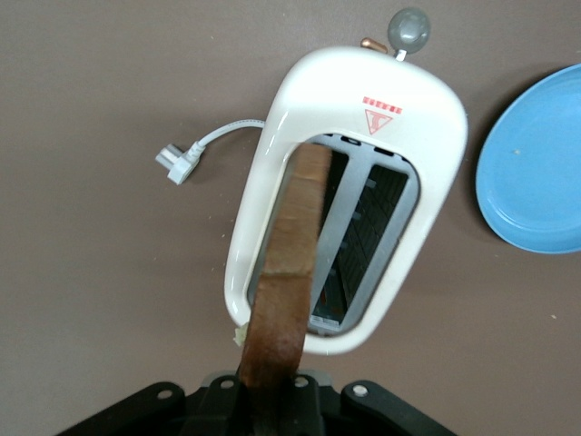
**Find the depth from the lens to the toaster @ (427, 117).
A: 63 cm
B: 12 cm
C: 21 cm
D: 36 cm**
C

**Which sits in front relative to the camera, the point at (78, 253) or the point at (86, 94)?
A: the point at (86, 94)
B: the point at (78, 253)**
A

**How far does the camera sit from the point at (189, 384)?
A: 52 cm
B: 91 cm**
A

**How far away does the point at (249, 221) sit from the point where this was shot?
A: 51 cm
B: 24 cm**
B

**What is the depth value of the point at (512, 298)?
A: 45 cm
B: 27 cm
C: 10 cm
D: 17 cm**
A

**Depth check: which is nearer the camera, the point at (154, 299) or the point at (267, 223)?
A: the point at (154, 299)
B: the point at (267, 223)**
B

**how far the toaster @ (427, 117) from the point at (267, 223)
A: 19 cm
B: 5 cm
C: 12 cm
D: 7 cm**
C

